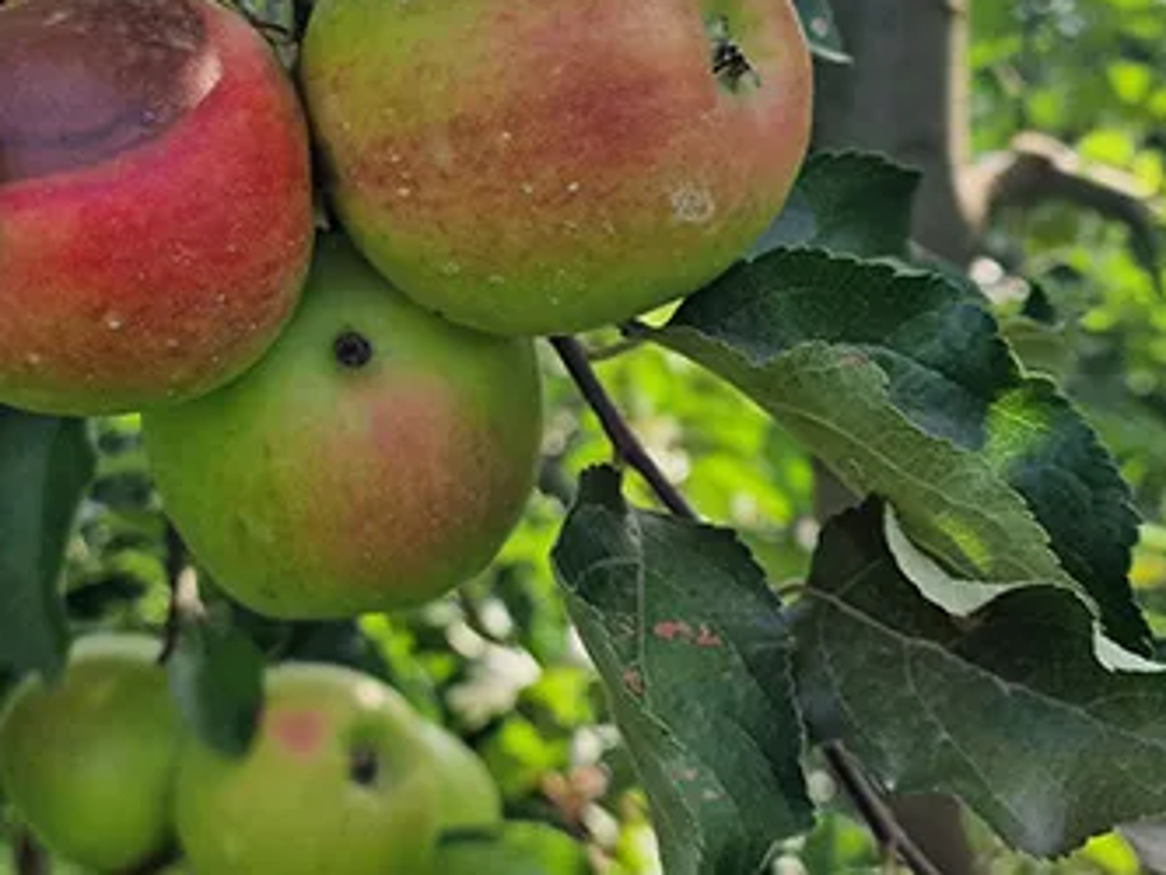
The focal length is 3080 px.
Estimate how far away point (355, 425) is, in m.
0.475
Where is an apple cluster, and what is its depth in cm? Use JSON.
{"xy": [341, 211], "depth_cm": 46.8}
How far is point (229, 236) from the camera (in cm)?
44.0
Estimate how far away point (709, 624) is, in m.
0.469
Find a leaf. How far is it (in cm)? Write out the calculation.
Position in the image: (922, 418)
Endpoints: (726, 274), (1146, 624)
Span in the image = sqrt((1146 - 726)^2 + (624 - 274)^2) = 547 px
True span ≈ 8.3 cm
Depth = focal length * true span / span in the image = 3080 * 8.3 / 547 = 46.7 cm
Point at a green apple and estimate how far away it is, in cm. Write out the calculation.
Position in the image: (554, 99)
Endpoints: (306, 96), (810, 99)
Span in the image = sqrt((810 - 306)^2 + (99 - 96)^2) = 504 px
True span ≈ 7.3 cm
Depth = focal length * true span / span in the image = 3080 * 7.3 / 504 = 44.6 cm
